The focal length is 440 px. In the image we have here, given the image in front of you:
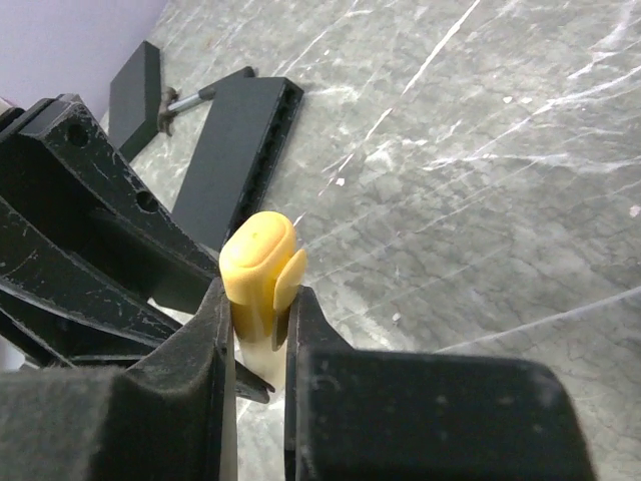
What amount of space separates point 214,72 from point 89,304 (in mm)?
421

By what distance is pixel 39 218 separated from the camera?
0.14 meters

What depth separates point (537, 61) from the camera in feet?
0.84

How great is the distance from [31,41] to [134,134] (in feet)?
0.81

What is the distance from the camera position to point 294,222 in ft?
1.14

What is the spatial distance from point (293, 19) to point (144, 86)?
0.25 metres

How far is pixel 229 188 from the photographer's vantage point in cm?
37.4

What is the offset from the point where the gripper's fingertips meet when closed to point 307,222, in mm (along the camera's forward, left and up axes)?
(191, -7, 32)

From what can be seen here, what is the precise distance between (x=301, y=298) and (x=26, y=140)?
0.10 metres

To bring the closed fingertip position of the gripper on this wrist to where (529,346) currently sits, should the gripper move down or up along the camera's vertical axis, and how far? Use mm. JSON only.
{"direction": "down", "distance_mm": 34}

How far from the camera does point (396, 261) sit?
0.28 m

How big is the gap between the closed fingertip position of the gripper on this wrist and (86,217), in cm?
7.8

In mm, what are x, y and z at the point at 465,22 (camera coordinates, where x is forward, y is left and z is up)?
(295, -96, 145)

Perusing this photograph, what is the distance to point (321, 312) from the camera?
4.44 inches

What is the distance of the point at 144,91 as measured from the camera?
555mm

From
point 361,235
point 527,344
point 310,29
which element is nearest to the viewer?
point 527,344

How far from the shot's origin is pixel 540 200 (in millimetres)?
237

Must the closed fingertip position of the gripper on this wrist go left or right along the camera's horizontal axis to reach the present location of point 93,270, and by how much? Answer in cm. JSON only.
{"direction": "left", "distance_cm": 5.9}

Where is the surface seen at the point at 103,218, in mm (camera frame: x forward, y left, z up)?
(151, 79, 8)

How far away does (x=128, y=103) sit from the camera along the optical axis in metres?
0.58

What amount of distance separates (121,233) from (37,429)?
5.25 inches

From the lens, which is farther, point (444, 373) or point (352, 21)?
point (352, 21)

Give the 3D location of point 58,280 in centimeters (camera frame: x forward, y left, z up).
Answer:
(13.2, 8.3, -1.3)

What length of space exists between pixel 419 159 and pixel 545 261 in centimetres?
10.1

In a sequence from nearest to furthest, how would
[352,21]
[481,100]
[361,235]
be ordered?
1. [481,100]
2. [361,235]
3. [352,21]

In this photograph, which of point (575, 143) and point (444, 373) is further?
point (575, 143)

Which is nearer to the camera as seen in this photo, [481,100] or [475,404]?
[475,404]
